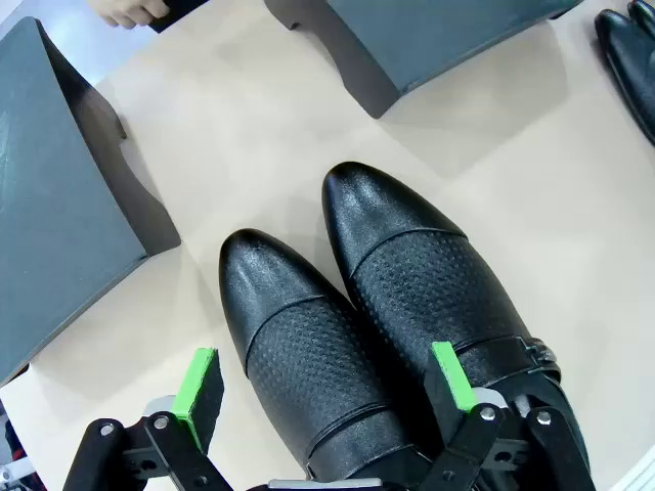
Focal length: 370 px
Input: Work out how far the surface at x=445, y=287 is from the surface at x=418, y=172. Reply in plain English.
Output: The surface at x=445, y=287 and the surface at x=418, y=172 sit about 4.0 inches from each other.
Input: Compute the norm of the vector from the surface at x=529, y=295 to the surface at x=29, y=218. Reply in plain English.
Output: The distance of the surface at x=529, y=295 from the surface at x=29, y=218 is about 14.0 inches.
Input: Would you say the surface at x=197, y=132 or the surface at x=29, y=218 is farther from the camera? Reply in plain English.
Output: Of the surface at x=197, y=132 and the surface at x=29, y=218, the one with the larger depth is the surface at x=197, y=132.
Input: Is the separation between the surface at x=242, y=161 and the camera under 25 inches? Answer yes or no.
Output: Yes.
